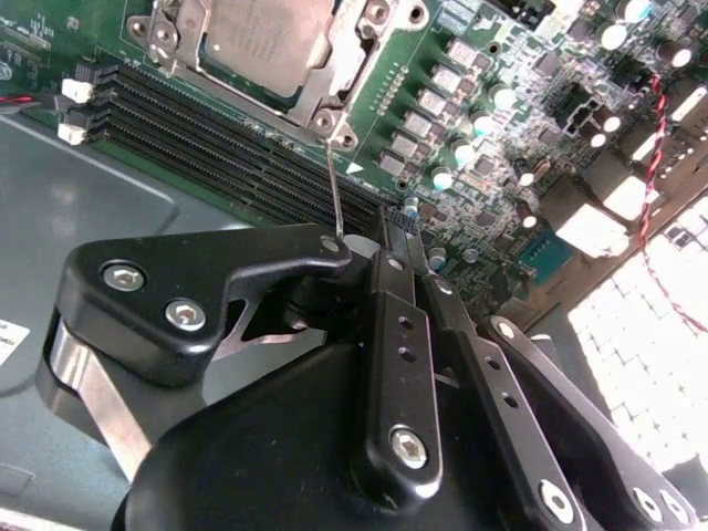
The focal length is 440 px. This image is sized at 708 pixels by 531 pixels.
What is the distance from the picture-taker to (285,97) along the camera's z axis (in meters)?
0.18

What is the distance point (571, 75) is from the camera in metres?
0.17

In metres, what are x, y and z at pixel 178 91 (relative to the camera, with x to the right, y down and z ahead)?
(-0.074, -0.073, 0.183)

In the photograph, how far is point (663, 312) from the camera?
5.81 inches

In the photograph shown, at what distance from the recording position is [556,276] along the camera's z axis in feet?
0.67

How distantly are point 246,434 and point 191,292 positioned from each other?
0.094 feet

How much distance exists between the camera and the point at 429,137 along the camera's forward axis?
0.18 m

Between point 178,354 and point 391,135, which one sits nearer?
point 178,354

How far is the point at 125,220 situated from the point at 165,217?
0.02m

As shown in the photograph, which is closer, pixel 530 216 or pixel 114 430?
pixel 114 430

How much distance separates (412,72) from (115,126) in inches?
5.20

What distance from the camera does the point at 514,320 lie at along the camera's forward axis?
209 mm

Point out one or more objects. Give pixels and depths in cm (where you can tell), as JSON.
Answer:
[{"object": "thin wire locking lever", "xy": [336, 197]}, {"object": "silver cpu cover", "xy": [333, 93], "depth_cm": 17.3}]

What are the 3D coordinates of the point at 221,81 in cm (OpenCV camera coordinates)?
(-5.4, -7.5, 17.9)

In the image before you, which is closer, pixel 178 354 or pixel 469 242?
pixel 178 354

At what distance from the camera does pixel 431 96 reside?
0.557 ft

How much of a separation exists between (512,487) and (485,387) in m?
0.02

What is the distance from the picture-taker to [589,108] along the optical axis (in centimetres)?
16.2
